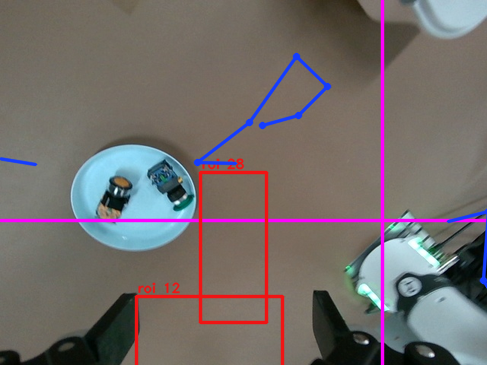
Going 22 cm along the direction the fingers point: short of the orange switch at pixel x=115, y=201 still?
yes
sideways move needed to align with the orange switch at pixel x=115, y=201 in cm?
18.9 cm left, approximately.
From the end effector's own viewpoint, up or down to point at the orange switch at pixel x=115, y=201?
Up, in the camera frame.
